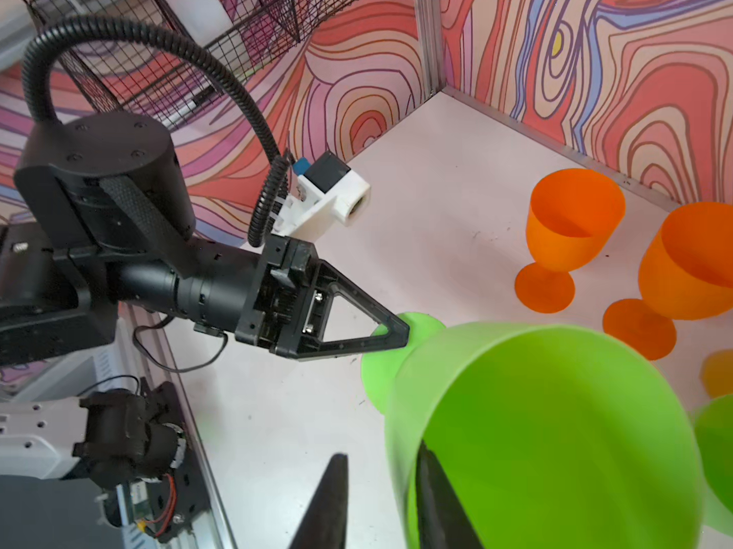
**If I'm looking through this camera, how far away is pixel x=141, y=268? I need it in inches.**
That's 8.7 inches.

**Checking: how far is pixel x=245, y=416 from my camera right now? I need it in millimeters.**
Around 498 millimeters.

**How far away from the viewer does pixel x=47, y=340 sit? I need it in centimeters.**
20.5 centimeters or so.

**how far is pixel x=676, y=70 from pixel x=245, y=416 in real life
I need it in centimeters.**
70.7 centimeters

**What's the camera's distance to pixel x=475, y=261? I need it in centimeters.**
The depth is 51.9 centimeters.

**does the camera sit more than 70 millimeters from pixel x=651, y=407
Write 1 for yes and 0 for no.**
1

